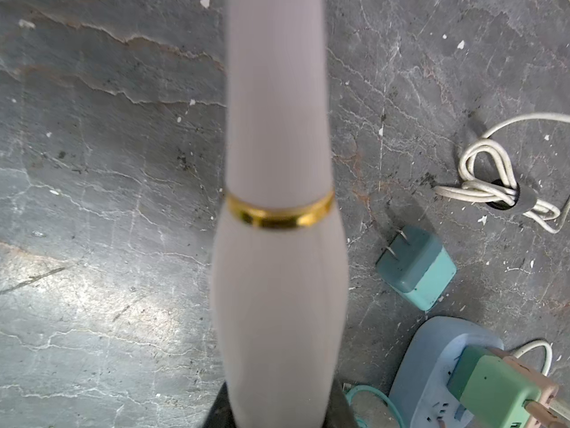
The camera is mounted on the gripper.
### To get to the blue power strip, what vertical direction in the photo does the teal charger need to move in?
down

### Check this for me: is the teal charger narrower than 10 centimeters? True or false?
True.

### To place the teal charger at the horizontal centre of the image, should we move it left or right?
left

